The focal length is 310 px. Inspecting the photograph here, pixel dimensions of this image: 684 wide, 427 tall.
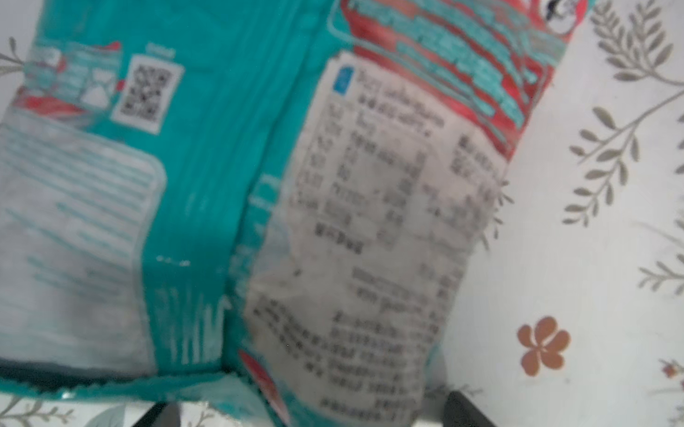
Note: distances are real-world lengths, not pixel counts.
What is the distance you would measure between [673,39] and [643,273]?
2.52 inches

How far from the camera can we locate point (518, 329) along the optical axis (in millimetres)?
100

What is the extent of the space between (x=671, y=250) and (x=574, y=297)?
0.101 feet

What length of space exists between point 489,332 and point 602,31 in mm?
89

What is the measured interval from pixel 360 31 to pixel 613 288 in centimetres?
10.3

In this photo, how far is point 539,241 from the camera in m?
0.101

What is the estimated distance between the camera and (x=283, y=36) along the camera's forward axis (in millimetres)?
63

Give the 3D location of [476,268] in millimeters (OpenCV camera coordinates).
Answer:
(40, 16, 99)

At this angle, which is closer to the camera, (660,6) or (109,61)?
(109,61)

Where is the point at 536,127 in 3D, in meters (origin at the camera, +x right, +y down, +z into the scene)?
(0.057, -0.023, 0.101)

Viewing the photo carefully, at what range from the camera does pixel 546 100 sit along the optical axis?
0.331 ft

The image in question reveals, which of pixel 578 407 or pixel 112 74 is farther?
pixel 578 407

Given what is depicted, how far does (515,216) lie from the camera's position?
100 millimetres

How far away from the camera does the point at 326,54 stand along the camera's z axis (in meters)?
0.062

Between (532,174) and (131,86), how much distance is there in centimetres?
10.7

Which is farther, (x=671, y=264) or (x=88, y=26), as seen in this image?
(x=671, y=264)

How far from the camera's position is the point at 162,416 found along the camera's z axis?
75 millimetres

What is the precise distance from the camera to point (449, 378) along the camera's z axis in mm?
99

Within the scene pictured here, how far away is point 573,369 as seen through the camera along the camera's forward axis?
101 millimetres

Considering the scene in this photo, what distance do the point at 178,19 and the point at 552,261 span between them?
0.116 m

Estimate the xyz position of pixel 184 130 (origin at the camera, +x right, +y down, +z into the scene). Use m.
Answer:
(-0.031, -0.015, 0.059)
